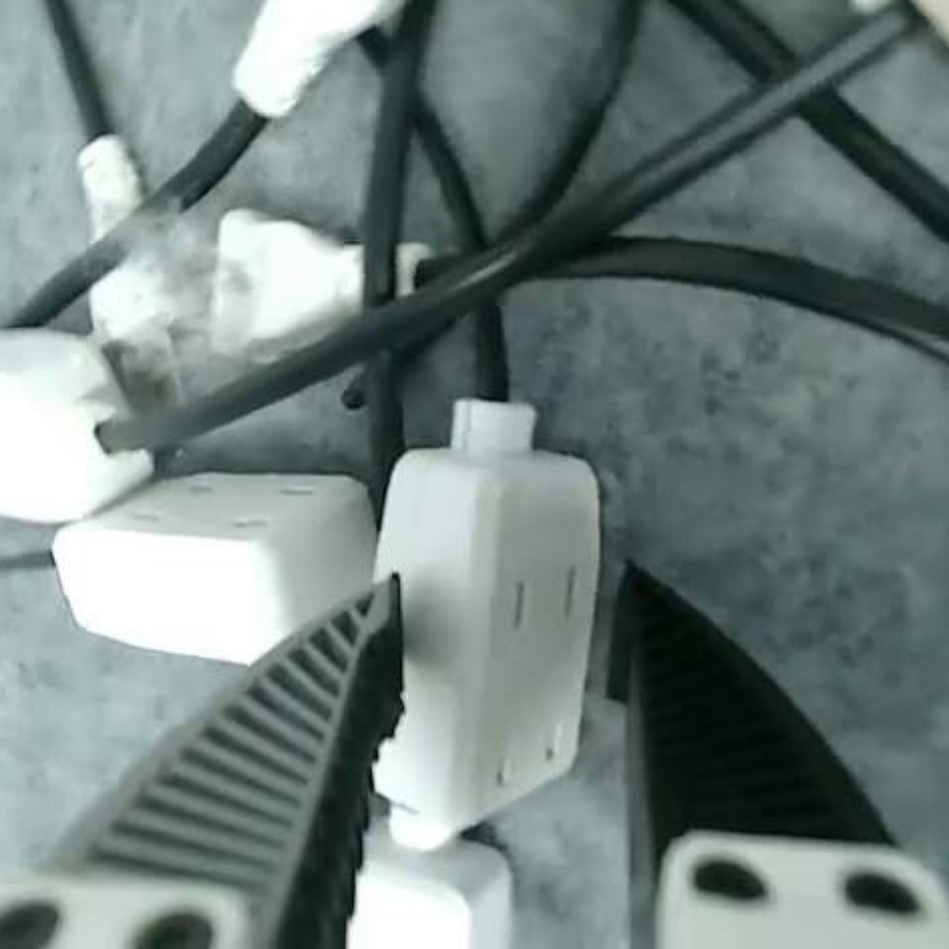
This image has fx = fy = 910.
**Question:** Depth of the plug at column 489, row 531 from the viewer?
**Answer:** 116 millimeters.

**Question:** From end to end, how long is the plug at column 489, row 531?
**Answer:** 56 millimeters.

**Question:** how far the white socket block at column 208, row 565 from the plug at column 489, row 531
**Answer:** 47 millimeters.

**Question:** I want to know how far the white socket block at column 208, row 565 is from the camera.
**Answer:** 135 millimeters.

